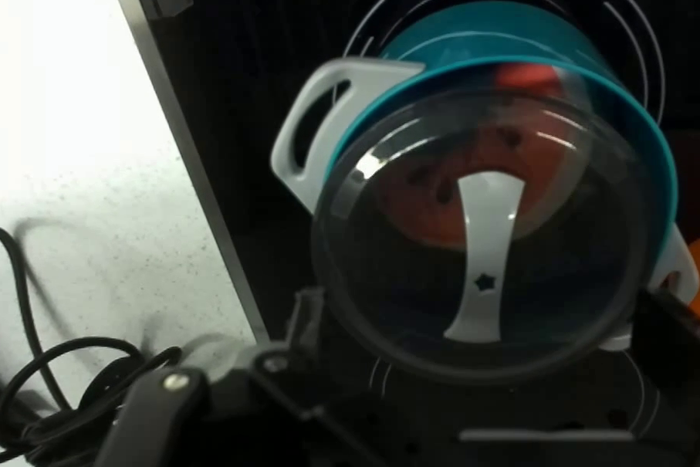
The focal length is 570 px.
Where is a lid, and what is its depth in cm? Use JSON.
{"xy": [486, 256], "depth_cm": 17.0}
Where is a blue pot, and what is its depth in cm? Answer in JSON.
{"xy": [490, 28], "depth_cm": 17.5}
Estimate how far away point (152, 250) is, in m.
0.324
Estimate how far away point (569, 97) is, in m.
0.154
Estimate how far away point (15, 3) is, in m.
0.249
